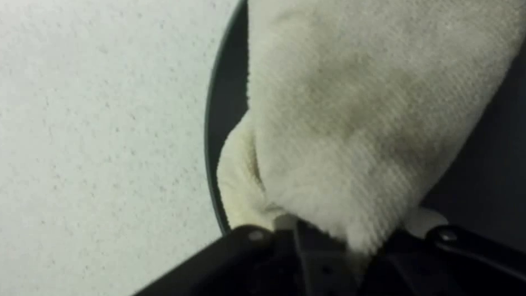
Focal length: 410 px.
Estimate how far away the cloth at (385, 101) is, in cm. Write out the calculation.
True size ≈ 7.4 cm
Opposite edges: (248, 77), (479, 118)
Size in pixels = sqrt((479 - 248)^2 + (118 - 77)^2) = 235 px
Distance from the camera = focal length * true size / size in pixels = 410 * 7.4 / 235 = 12.9 cm
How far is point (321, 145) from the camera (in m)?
0.12
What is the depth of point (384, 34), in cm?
13.0
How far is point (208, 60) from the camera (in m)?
0.24
